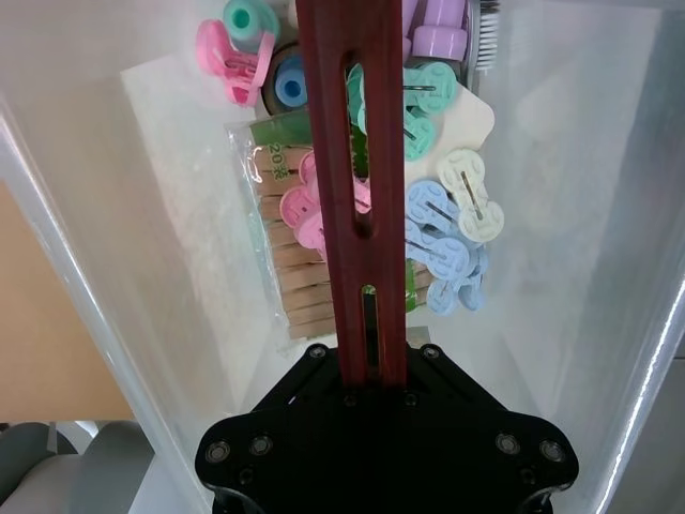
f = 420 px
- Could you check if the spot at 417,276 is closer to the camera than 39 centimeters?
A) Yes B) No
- A
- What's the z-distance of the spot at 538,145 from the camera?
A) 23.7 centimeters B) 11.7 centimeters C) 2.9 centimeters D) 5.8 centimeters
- A
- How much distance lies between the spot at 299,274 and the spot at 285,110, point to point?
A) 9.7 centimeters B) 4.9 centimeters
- A
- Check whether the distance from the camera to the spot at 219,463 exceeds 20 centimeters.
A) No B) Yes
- A
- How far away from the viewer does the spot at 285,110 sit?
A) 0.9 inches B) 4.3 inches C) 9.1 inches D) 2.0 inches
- C
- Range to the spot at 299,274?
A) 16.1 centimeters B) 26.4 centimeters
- B
